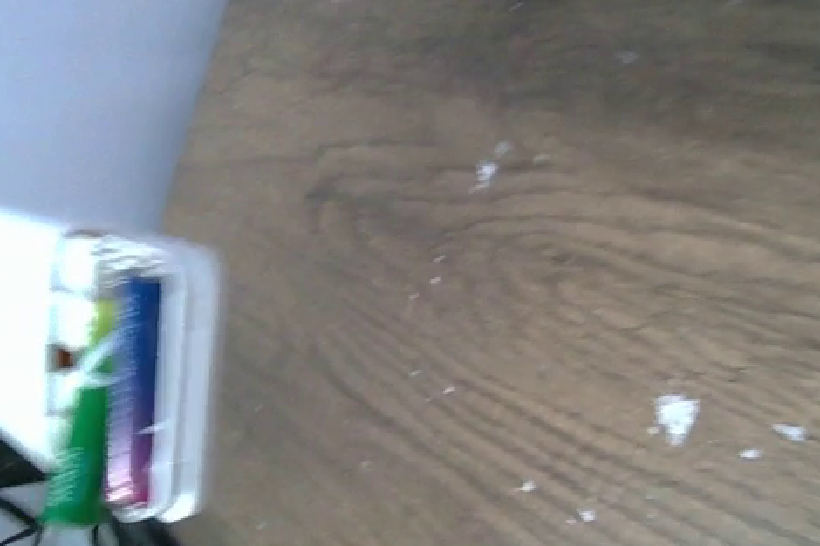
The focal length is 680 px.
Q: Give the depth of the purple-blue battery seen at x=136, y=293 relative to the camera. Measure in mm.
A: 118 mm
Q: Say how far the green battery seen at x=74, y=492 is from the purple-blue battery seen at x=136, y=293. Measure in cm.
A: 4.0 cm
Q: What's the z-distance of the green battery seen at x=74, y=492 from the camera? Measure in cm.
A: 12.6 cm
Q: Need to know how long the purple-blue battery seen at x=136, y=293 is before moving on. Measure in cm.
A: 4.3 cm
